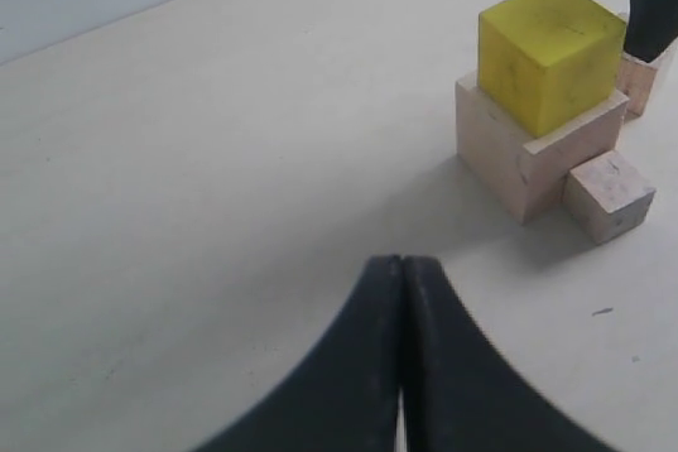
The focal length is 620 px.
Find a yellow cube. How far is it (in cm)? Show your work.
Location: (551, 44)
Opposite edges: (484, 90), (614, 15)
Span in pixels = √((614 − 484)² + (90 − 15)²) = 150 px
Real span ≈ 9.0 cm
Distance from the camera = focal length × real span ÷ span in pixels = 620 × 9.0 ÷ 150 = 37.2 cm
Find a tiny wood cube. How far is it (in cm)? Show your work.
Location: (607, 196)
Opposite edges: (582, 164), (634, 227)
Span in pixels = √((634 − 582)² + (227 − 164)²) = 82 px
Real span ≈ 5.7 cm
Distance from the camera = focal length × real span ÷ span in pixels = 620 × 5.7 ÷ 82 = 43.1 cm
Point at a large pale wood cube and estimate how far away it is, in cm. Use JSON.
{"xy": [523, 168], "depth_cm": 38.8}
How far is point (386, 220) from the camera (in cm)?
44.5
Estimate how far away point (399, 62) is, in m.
0.549
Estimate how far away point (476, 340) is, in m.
0.086
